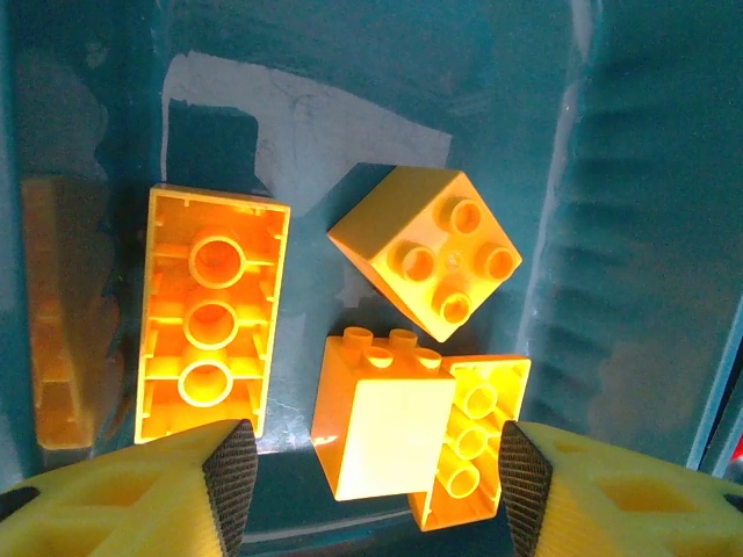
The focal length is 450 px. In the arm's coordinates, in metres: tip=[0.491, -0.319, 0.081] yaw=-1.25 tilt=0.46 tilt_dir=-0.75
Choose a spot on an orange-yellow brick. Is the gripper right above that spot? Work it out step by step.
Orange-yellow brick: at (424, 238)
Spot straight below the gripper: (305, 338)
Error right in the picture ≈ 0.020 m
Error up in the picture ≈ 0.038 m
Picture right, in the arm's axes = (cos(yaw), sin(yaw)) = (cos(-1.25), sin(-1.25)) = (0.315, -0.949)
Picture up, in the arm's axes = (-sin(yaw), cos(yaw)) = (0.949, 0.315)
Move = error right × picture right + error up × picture up = 0.020 × (0.315, -0.949) + 0.038 × (0.949, 0.315) = (0.042, -0.007) m
New position = tip + move = (0.491, -0.319) + (0.042, -0.007) = (0.533, -0.326) m
Distance to move = √(0.042² + (-0.007)²) = 0.043 m
Lined up (within 0.02 m)? 0.043 ≥ 0.02, so no
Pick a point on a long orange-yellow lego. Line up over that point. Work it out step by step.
Long orange-yellow lego: at (215, 244)
Spot straight below the gripper: (305, 338)
Error right in the picture ≈ -0.026 m
Error up in the picture ≈ 0.036 m
Picture right, in the arm's axes = (cos(yaw), sin(yaw)) = (cos(-1.25), sin(-1.25)) = (0.315, -0.949)
Picture up, in the arm's axes = (-sin(yaw), cos(yaw)) = (0.949, 0.315)
Move = error right × picture right + error up × picture up = -0.026 × (0.315, -0.949) + 0.036 × (0.949, 0.315) = (0.026, 0.036) m
New position = tip + move = (0.491, -0.319) + (0.026, 0.036) = (0.517, -0.283) m
Distance to move = √(0.026² + 0.036²) = 0.044 m
Already lined up (within 0.02 m)? 0.044 ≥ 0.02, so no
